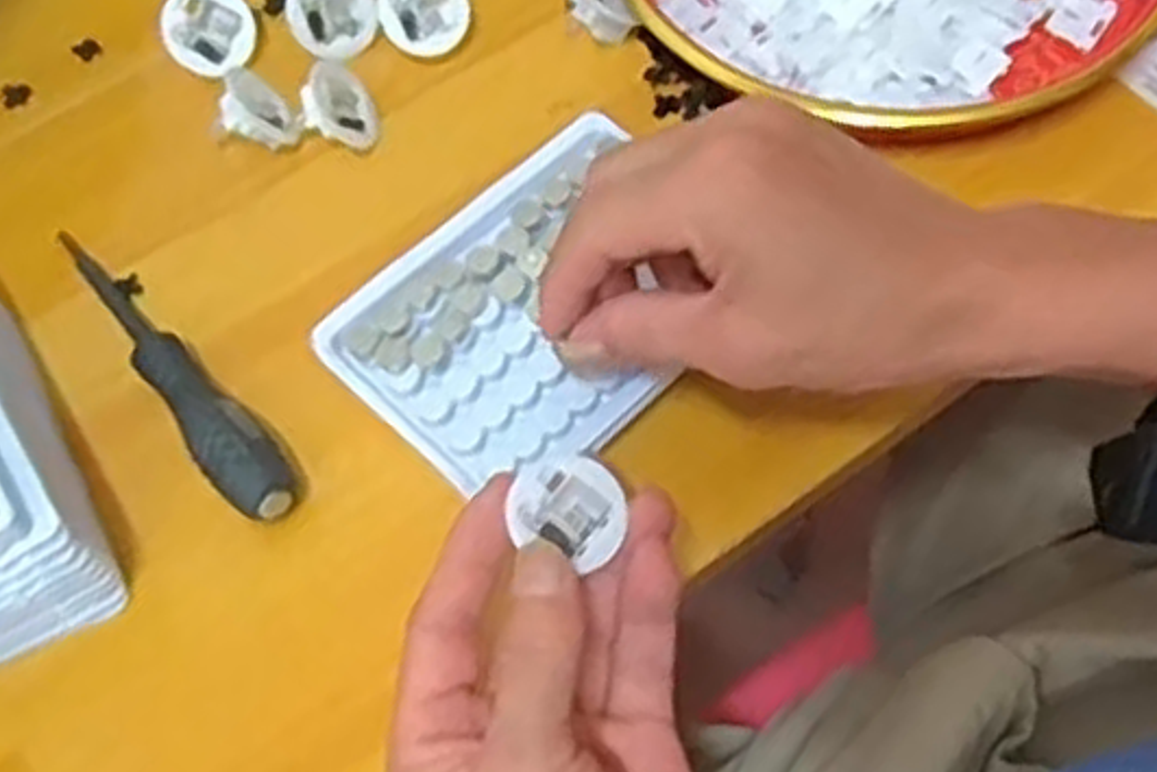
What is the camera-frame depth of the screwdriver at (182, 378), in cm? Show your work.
Edges: (59, 242), (299, 506)
Actual size across the line of sight ≈ 11.9 cm
Apparent size = √((299 − 59)² + (506 − 242)²) = 357 px
Focal length ≈ 1320 px
Depth = focal length × actual size ÷ apparent size = 1320 × 11.9 ÷ 357 = 44.0 cm
